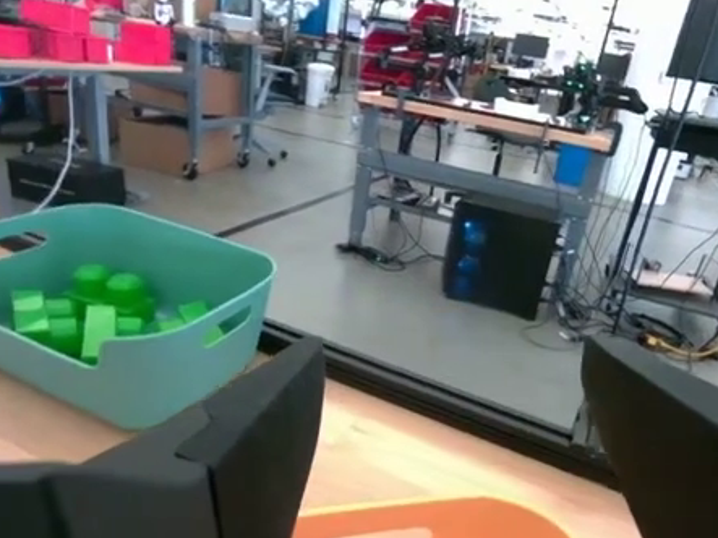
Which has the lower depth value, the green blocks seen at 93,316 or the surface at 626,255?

The green blocks seen at 93,316

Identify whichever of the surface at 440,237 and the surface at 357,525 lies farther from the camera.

The surface at 440,237

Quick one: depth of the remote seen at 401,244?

Not found

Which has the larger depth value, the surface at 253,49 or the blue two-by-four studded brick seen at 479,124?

Not in frame

